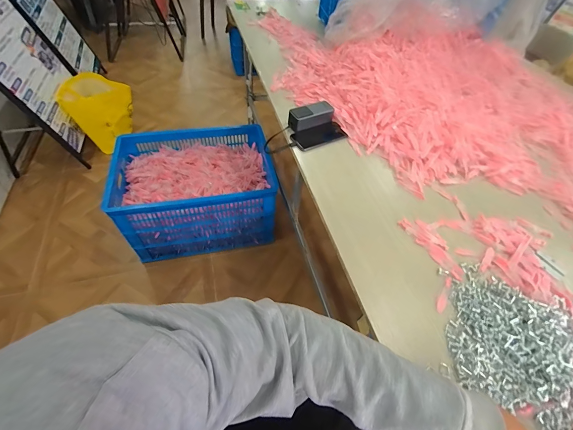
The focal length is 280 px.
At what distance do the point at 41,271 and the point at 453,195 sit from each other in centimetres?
167.6

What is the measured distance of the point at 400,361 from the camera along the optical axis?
35.7 cm

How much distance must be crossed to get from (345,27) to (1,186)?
1.870m

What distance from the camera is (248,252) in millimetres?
1457

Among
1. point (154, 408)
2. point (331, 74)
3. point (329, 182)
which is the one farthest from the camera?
point (331, 74)

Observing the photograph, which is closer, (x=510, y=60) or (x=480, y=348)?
(x=480, y=348)

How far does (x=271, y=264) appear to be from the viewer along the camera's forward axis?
1428 millimetres

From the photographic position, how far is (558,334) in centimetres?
45.9

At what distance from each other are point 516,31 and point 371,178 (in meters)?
1.129

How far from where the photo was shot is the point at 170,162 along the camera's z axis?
54.43 inches

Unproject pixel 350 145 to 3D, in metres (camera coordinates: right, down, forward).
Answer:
(0.184, -0.199, 0.810)

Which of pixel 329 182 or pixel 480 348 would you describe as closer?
pixel 480 348

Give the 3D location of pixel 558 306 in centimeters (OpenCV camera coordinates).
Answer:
(47.9, 16.2, 49.8)

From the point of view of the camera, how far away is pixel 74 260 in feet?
4.358

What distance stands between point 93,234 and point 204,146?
0.723 metres

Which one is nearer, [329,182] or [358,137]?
[329,182]

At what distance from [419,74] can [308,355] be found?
3.065ft

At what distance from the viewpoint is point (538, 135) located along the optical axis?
88.6cm

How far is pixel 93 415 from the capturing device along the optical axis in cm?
16.4

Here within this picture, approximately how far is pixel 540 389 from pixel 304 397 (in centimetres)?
36.4

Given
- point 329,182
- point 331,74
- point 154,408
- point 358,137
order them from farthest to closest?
1. point 331,74
2. point 358,137
3. point 329,182
4. point 154,408

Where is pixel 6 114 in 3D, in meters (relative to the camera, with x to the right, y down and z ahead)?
(-1.678, -0.597, 1.675)

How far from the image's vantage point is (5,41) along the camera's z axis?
4.847ft
